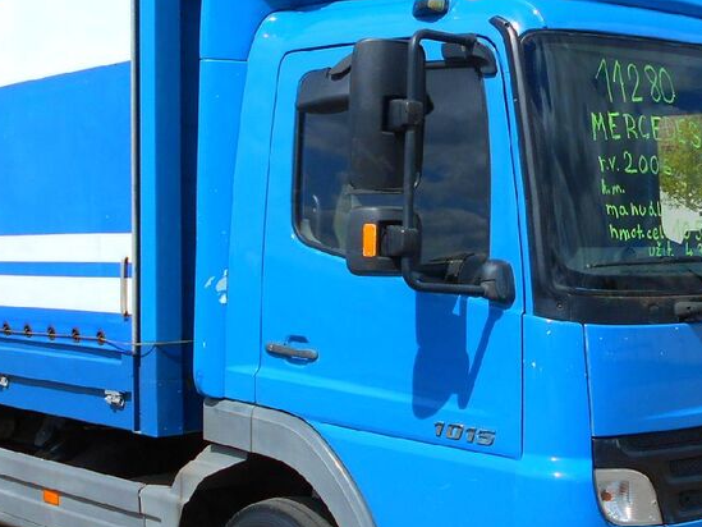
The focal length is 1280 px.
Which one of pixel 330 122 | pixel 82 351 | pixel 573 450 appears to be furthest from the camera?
pixel 82 351

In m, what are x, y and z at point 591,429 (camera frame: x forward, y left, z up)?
(3.85, -0.71, -0.49)

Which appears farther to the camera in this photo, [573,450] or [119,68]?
[119,68]

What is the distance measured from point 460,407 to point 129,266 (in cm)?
171

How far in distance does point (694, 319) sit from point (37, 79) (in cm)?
318

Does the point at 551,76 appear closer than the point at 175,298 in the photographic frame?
Yes

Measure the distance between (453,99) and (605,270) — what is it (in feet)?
2.42

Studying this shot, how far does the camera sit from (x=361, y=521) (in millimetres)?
4356

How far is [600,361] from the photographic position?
386cm

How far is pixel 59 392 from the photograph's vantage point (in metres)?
5.75

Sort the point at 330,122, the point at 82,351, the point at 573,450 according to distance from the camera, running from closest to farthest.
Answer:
the point at 573,450
the point at 330,122
the point at 82,351

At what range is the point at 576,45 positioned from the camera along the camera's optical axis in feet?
13.5

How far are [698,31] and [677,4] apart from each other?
32cm

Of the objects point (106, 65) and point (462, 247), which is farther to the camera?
point (106, 65)

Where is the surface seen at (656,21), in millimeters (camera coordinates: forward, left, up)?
(4493, -1050, 836)

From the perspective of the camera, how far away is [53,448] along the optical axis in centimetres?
628

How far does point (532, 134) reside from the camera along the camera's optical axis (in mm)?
3961

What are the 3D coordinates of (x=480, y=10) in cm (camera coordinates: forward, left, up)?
(414, -41, 81)

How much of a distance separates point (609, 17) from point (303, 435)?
178 centimetres

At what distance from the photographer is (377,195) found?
4.33m

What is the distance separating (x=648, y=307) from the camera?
157 inches

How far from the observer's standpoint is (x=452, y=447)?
4142 mm

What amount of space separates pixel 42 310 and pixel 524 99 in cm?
274
